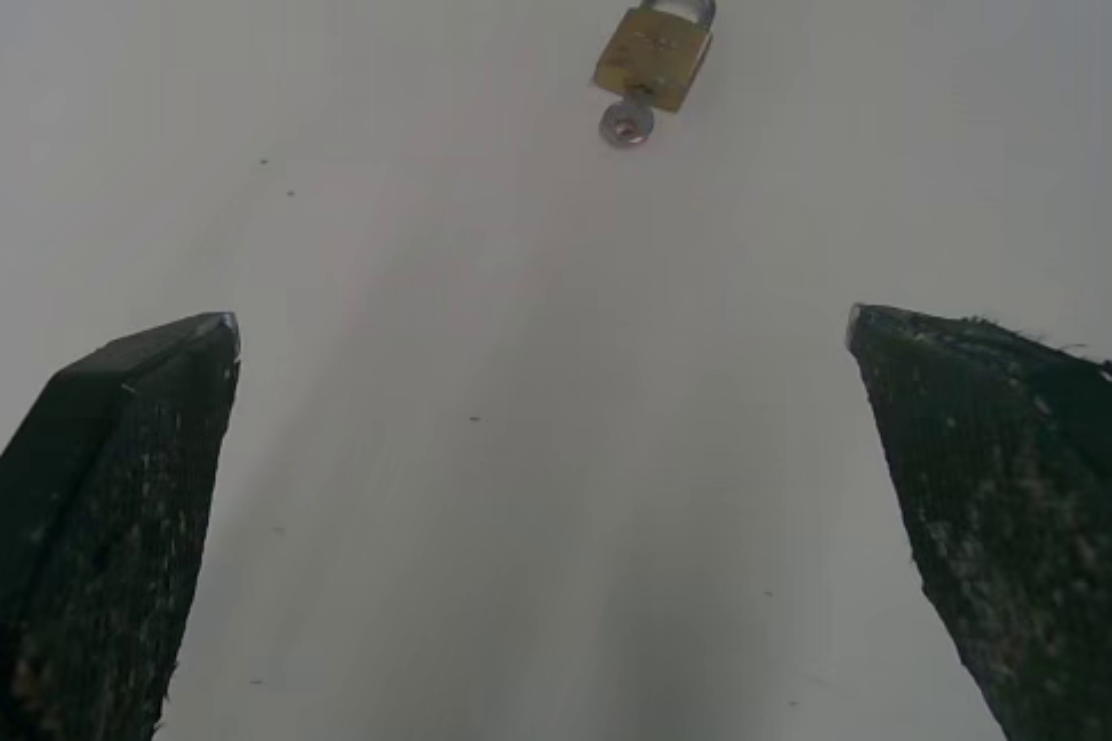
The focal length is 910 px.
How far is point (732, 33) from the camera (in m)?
0.24
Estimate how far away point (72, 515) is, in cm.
6.2
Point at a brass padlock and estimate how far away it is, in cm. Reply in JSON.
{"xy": [656, 51], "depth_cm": 23.2}
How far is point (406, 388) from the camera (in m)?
0.19
